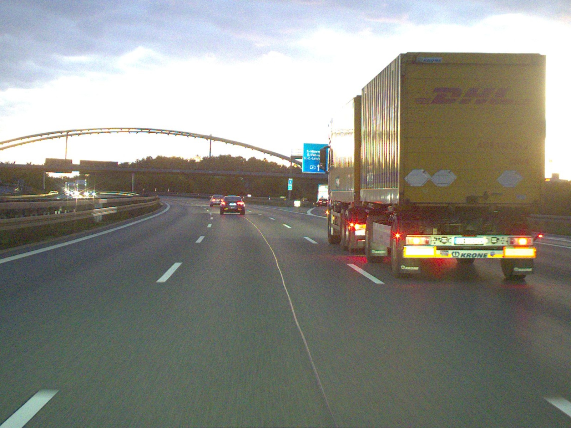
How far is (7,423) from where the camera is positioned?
787 centimetres

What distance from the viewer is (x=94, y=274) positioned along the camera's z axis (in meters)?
22.1

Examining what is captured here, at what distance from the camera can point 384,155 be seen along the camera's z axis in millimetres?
25633

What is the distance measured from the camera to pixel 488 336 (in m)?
13.0

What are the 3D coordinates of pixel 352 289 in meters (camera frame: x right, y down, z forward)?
(1.03, 1.16, 19.02)

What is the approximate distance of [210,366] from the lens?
10.6 meters

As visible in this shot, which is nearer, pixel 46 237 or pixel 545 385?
pixel 545 385

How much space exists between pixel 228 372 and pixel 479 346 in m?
3.07

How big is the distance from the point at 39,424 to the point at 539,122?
13.8 meters

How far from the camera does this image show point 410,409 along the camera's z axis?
8.59 m

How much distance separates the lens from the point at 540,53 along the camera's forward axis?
65.7 feet

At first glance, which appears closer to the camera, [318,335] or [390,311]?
[318,335]

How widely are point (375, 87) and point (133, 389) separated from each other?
20.2 meters

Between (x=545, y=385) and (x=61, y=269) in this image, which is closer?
(x=545, y=385)

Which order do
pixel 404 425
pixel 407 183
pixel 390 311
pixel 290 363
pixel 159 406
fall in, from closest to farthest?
1. pixel 404 425
2. pixel 159 406
3. pixel 290 363
4. pixel 390 311
5. pixel 407 183

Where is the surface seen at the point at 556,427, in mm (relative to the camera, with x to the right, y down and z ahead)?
(1747, 1370, 7914)

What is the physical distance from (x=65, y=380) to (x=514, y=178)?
11.9m

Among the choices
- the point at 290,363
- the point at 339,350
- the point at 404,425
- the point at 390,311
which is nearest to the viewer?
the point at 404,425

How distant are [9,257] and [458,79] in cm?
1131

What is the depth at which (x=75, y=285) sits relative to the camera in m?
19.1

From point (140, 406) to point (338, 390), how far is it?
5.26 ft

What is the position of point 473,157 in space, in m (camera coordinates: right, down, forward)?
(3.09, -0.92, 20.07)

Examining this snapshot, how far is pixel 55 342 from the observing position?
39.8 feet
